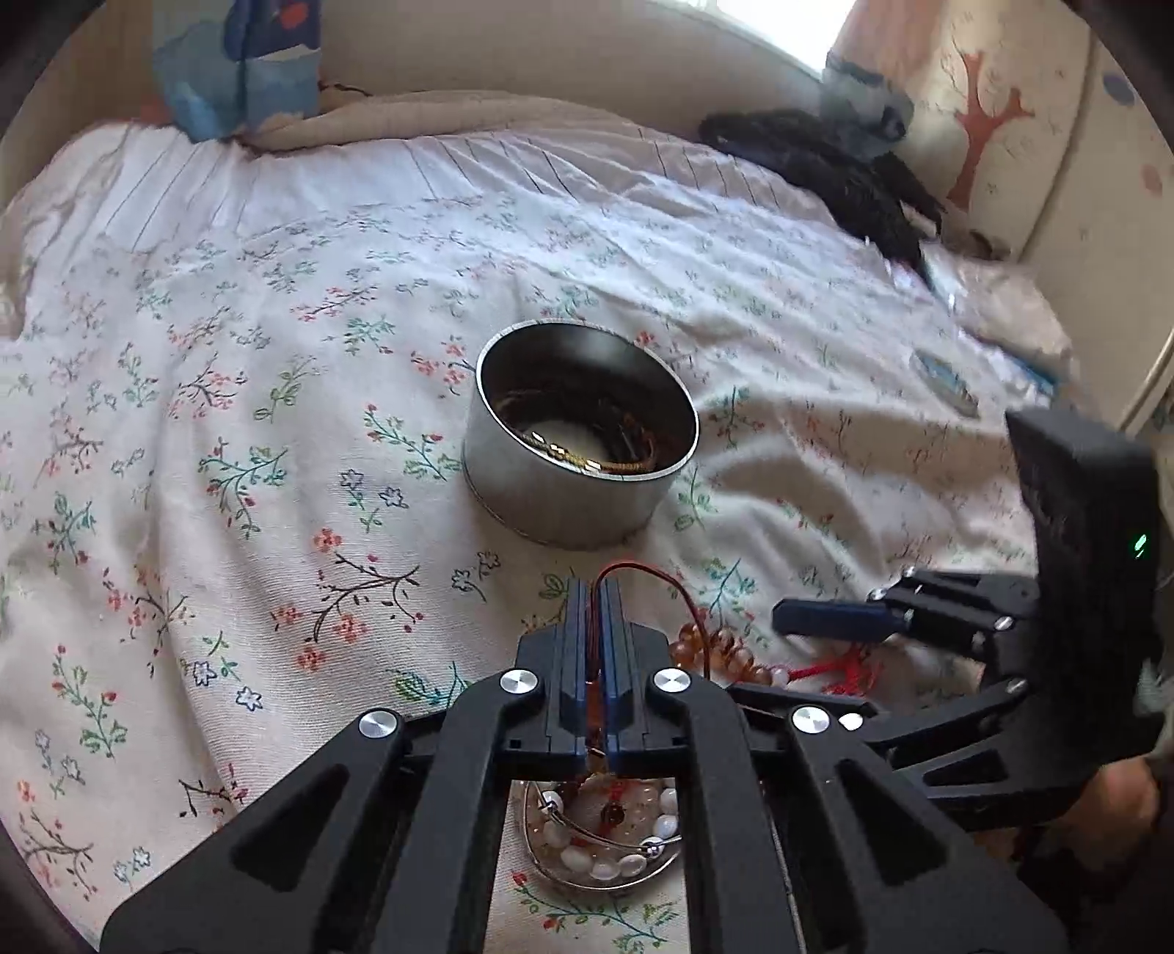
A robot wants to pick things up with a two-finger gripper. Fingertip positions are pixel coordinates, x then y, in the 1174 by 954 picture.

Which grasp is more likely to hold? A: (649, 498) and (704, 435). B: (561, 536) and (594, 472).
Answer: B

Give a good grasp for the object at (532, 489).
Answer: [[457, 387], [523, 403]]

